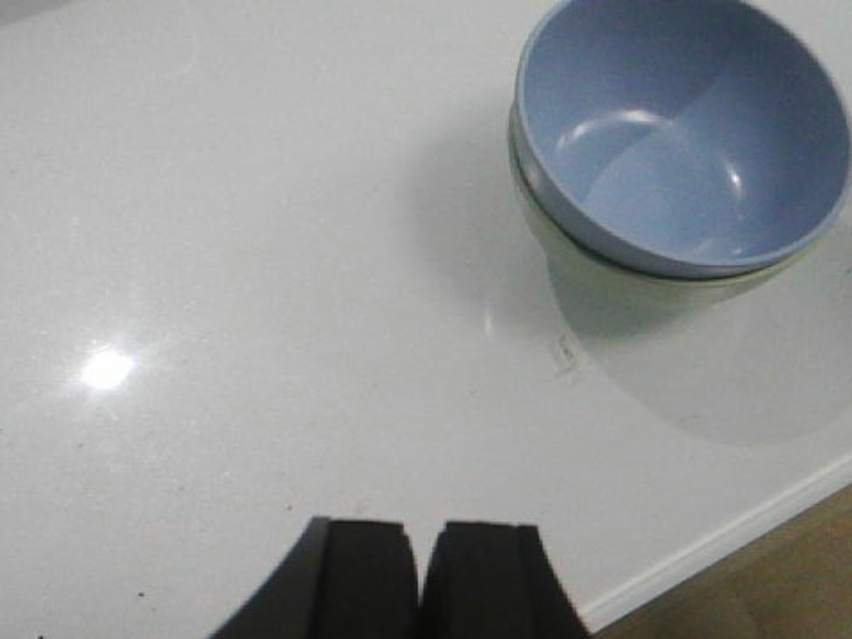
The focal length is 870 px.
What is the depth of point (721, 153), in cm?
38.5
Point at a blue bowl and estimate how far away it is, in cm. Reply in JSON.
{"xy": [682, 129], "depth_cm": 38.9}
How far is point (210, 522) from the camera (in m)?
0.339
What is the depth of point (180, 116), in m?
0.419
